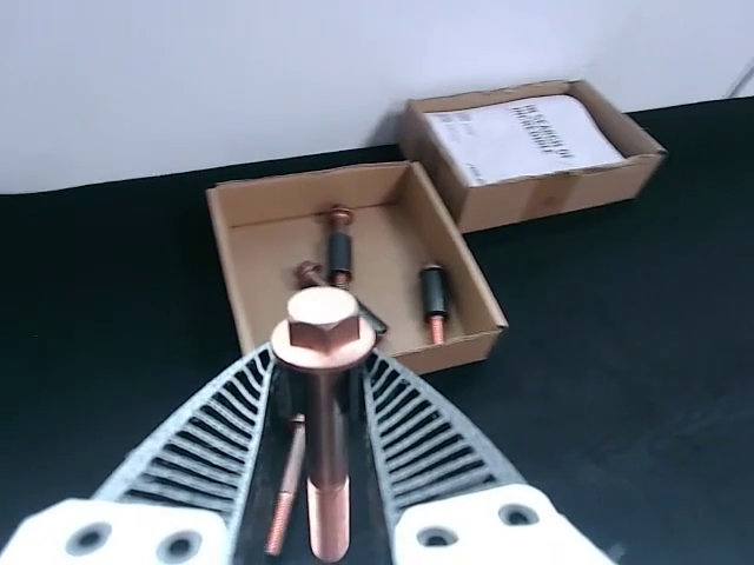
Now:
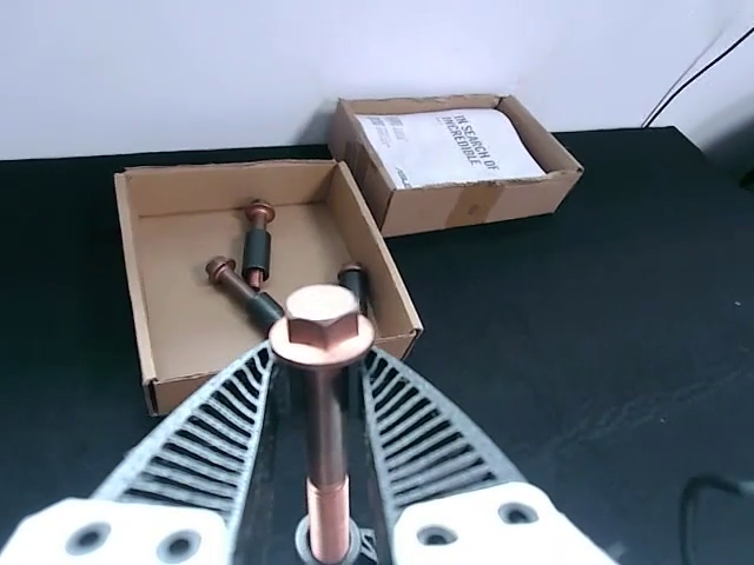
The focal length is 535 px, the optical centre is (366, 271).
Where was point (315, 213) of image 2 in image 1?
[392, 214]
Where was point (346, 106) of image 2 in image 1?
[415, 106]
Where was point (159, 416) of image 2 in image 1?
hidden
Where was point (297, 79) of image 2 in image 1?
[368, 84]
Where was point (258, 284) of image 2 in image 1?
[344, 285]
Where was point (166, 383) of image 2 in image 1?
hidden
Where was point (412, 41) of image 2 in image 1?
[481, 36]
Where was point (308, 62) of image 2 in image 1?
[378, 67]
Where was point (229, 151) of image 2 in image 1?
[305, 158]
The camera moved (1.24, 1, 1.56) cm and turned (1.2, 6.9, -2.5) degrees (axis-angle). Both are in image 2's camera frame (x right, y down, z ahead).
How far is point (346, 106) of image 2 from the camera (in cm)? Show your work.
In image 1: (415, 106)
Lens distortion: small
With the camera's turn undone = (415, 106) rotated by (-1.2, -6.9, 2.5) degrees = (357, 120)
Shift in y = 120 - 106 = 14 px
Pixels from centre = 120 - 271 = -151 px
Depth = (focal length * move down - pixels from centre * move ahead) / shift = (535 * 1 - (-151) * 1.56) / 14 = (535 - (-235.56)) / 14 = 770.56 / 14 = 55.0 cm
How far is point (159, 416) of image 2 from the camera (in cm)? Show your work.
In image 1: hidden, so can't triangulate
Estimated depth: about 34.8 cm
